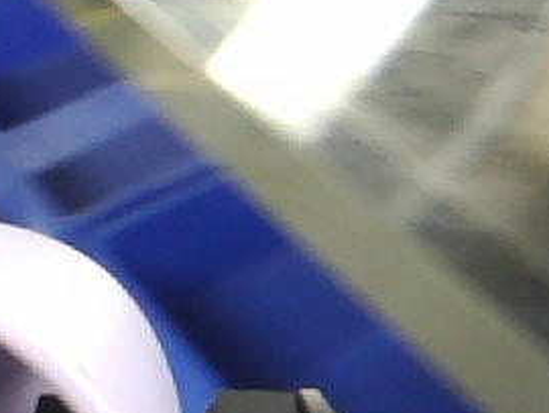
### How much distance separates the camera from the point at column 480, row 208?
20.0 in, roughly.

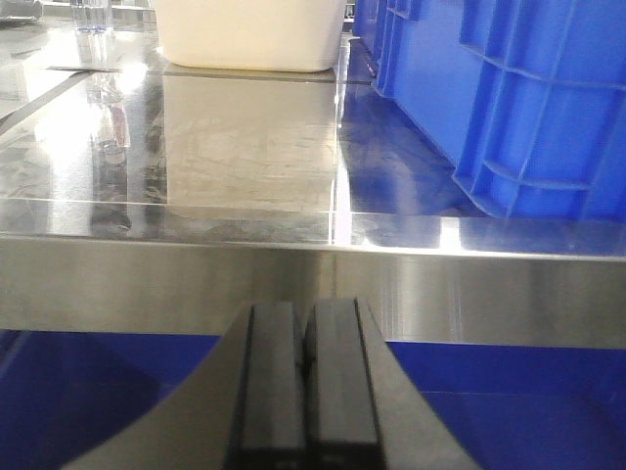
### How much distance separates the camera from the point at column 138, row 428?
2.7 in, roughly.

